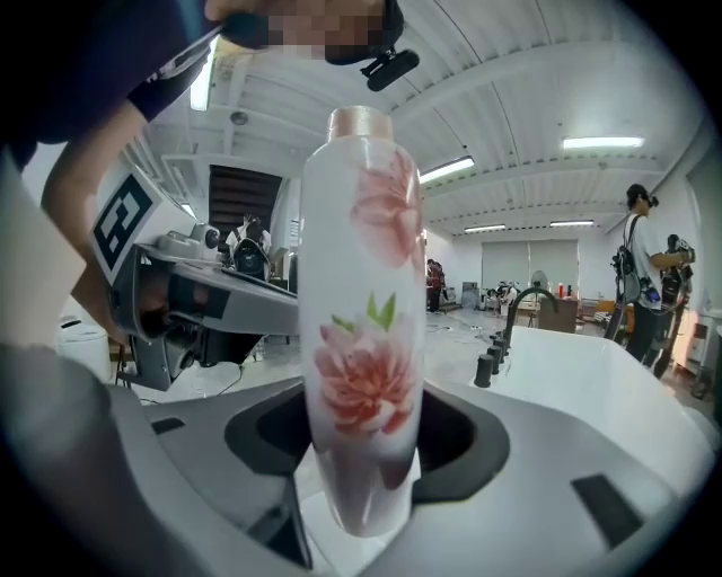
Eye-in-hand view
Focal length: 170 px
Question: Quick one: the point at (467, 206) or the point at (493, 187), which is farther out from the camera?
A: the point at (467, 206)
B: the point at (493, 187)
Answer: A

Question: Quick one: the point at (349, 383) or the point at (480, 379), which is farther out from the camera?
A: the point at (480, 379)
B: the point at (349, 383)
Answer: A

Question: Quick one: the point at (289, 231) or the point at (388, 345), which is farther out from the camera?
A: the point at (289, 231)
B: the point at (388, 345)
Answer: A

